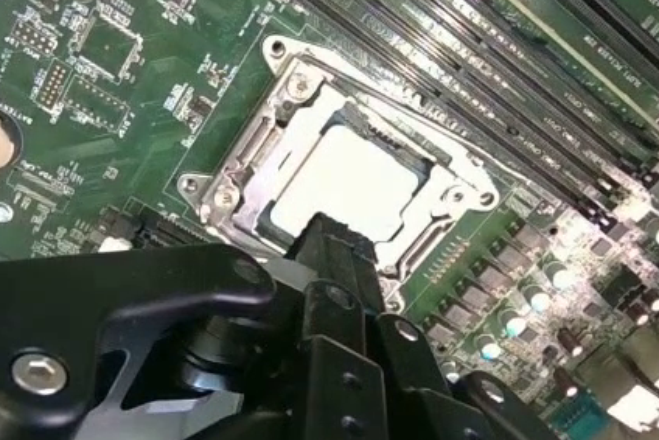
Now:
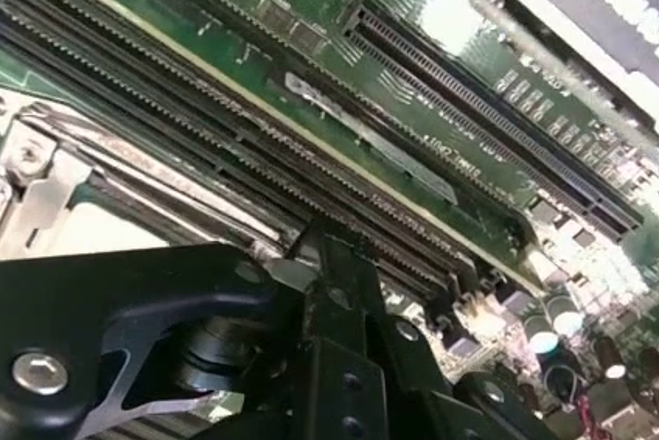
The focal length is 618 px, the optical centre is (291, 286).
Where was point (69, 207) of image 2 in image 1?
[322, 131]
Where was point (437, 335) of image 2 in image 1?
[580, 239]
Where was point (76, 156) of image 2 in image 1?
[336, 88]
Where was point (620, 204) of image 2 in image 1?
out of view
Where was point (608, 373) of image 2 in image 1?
out of view
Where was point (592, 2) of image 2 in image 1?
out of view
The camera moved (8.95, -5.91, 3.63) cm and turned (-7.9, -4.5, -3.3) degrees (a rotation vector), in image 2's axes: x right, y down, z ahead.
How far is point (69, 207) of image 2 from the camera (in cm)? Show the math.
Match in image 1: (322, 131)
Lens distortion: small
Without the rotation = (322, 131) rotated by (7.9, 4.5, 3.3) degrees = (386, 39)
Shift in x = 386 - 69 = 317 px
Pixels from centre = 386 - 291 = 95 px
Depth = (focal length * move right - pixels from centre * move ahead) / shift = (618 * 8.95 - 95 * 3.63) / 317 = (5531.1 - 344.85) / 317 = 5186.25 / 317 = 16.4 cm
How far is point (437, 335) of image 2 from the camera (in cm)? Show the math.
Match in image 1: (580, 239)
Lens distortion: small
Without the rotation = (580, 239) rotated by (7.9, 4.5, 3.3) degrees = (653, 167)
Shift in x = 653 - 437 = 216 px
Pixels from centre = 653 - 291 = 362 px
Depth = (focal length * move right - pixels from centre * move ahead) / shift = (618 * 8.95 - 362 * 3.63) / 216 = (5531.1 - 1314.06) / 216 = 4217.04 / 216 = 19.5 cm
